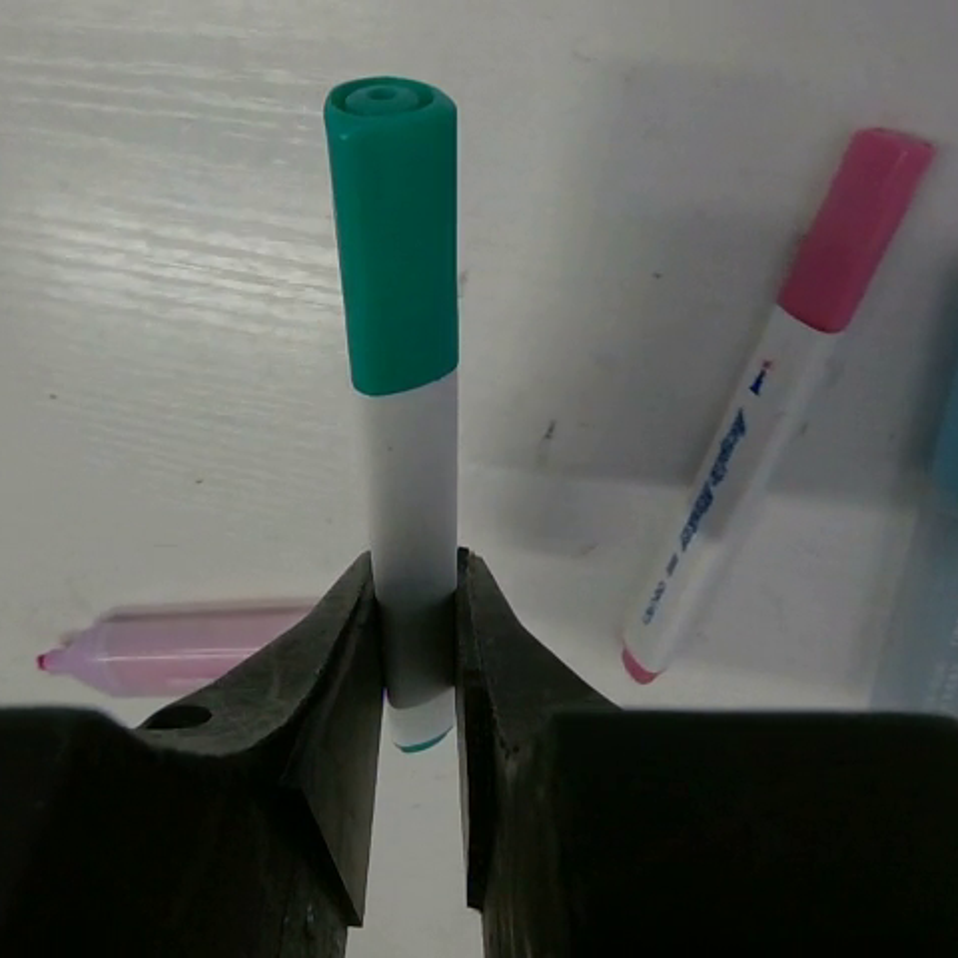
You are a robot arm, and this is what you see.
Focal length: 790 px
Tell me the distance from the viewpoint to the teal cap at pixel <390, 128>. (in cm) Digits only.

8.1

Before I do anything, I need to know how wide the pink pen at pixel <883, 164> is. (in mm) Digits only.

14

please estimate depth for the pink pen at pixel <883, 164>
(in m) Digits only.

0.121

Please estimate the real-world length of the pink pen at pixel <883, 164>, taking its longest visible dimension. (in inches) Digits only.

4.9

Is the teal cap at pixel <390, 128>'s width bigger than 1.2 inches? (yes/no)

No

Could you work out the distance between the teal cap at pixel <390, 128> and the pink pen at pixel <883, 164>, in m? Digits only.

0.085

